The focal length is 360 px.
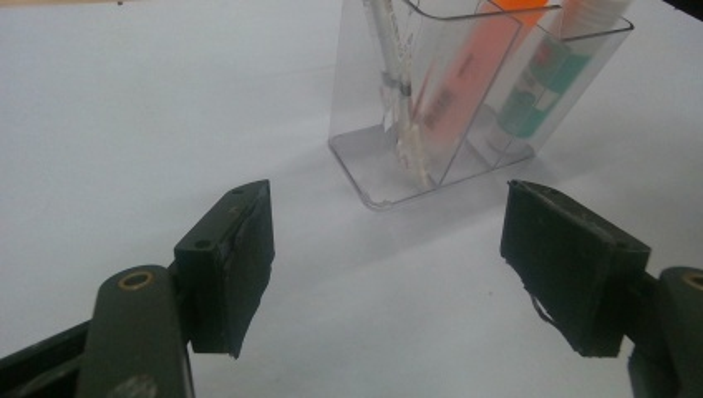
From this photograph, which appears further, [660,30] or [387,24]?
[660,30]

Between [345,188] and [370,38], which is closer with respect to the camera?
[370,38]

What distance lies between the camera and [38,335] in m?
0.134

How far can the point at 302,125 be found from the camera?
0.739 ft

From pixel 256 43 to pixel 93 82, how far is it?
112 millimetres

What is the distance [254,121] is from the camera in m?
0.222

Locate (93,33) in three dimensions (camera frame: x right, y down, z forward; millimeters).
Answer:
(-186, -119, 257)

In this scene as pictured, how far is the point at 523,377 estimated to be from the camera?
14.7cm

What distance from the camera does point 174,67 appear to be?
0.245 metres

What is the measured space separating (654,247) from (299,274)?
0.644 ft

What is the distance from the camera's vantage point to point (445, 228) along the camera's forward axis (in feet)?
0.624

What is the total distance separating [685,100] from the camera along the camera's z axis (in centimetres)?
31.0

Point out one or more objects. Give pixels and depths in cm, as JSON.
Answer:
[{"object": "organizer", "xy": [465, 158], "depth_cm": 19.0}]

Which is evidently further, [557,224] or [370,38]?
[370,38]

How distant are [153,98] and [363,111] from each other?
5.47 inches

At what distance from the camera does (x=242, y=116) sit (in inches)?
8.79

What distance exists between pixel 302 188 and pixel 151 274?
13.0cm

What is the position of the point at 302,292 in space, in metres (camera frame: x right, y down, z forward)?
(-0.022, 0.041, 0.158)
